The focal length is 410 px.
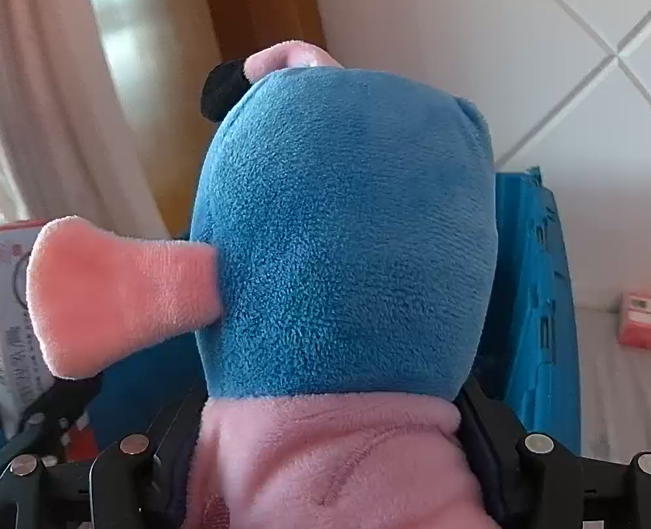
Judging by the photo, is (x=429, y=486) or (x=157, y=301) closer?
(x=429, y=486)

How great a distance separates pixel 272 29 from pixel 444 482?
579 mm

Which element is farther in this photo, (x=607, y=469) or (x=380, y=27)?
(x=380, y=27)

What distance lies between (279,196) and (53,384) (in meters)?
0.137

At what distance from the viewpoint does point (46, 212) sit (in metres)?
1.039

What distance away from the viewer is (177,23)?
1.685ft

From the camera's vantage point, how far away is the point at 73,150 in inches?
44.03

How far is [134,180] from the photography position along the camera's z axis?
110.6 cm

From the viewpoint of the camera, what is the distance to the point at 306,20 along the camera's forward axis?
1.630 feet

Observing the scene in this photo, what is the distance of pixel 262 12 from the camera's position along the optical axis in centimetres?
49.0

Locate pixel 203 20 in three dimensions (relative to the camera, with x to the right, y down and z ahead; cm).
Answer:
(-18.2, -35.6, 49.5)

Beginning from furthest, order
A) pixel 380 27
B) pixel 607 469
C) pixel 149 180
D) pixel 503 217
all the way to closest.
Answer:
pixel 149 180 > pixel 380 27 > pixel 503 217 > pixel 607 469

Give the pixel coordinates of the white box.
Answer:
(8, 314)

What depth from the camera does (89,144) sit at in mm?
1110

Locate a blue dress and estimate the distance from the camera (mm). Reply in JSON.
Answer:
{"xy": [346, 236], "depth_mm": 90}

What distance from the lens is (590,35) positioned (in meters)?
0.394

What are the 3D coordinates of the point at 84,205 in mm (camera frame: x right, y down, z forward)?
(-820, -194, 1189)

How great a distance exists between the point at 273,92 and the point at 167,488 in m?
0.099

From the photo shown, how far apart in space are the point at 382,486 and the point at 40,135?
54.15 inches
